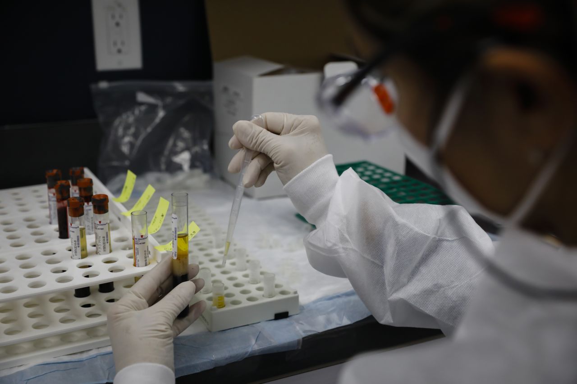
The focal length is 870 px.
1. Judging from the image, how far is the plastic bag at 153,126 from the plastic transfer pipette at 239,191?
Approx. 12.5 inches
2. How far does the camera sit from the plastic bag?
Approx. 41.7 inches
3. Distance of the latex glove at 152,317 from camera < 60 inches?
Yes
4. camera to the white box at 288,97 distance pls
Approx. 39.6 inches
